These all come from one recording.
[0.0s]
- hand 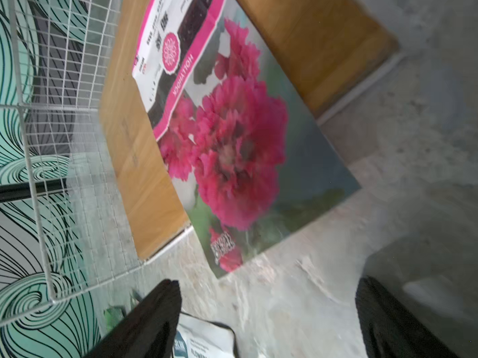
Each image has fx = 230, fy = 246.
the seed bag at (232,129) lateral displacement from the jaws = Left 1.8 centimeters
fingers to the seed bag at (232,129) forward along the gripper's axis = 5.5 centimeters
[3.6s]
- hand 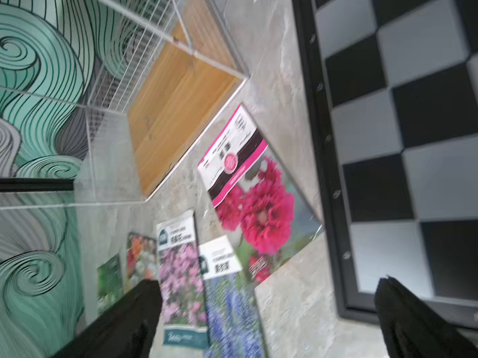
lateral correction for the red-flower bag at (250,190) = Left 1.8 centimeters
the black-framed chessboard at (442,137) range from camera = 13.6 centimeters
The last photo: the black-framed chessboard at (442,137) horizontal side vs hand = Right
